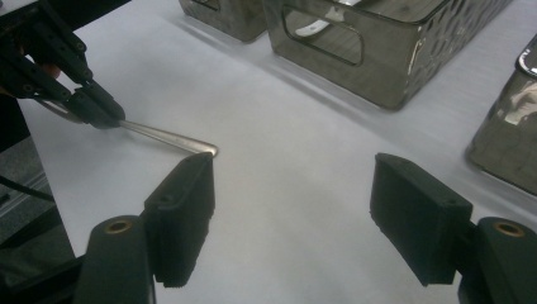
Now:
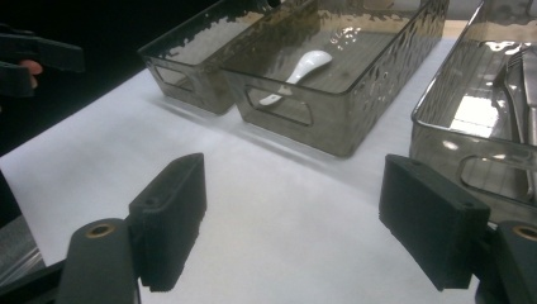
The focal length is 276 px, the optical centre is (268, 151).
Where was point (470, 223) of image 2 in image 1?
on the gripper
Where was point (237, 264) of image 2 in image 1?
[250, 214]
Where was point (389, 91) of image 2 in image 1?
[463, 33]
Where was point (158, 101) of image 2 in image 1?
[177, 20]
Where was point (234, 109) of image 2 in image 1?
[265, 37]
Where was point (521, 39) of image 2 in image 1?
out of view
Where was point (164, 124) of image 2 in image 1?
[181, 48]
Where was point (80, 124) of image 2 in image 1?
[91, 38]
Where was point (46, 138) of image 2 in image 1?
hidden
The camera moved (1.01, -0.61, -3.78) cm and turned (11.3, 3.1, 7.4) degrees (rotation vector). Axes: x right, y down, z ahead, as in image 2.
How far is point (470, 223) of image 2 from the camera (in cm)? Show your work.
Match in image 1: it moves with the camera, so can't triangulate
Depth by eye ≈ 6.4 cm
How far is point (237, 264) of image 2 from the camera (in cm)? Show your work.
Match in image 1: (250, 214)
Lens distortion: small
With the camera's turn undone = (250, 214) rotated by (-11.3, -3.1, -7.4) degrees = (246, 278)
Disparity in y = 278 - 264 = 14 px
Pixels from centre = 278 - 151 = 127 px
Depth = (focal length · move down - pixels from centre · move ahead) / disparity = (276 · (-0.61) - 127 · (-3.78)) / 14 = (-168.36 - (-480.06)) / 14 = 311.7 / 14 = 22.3 cm
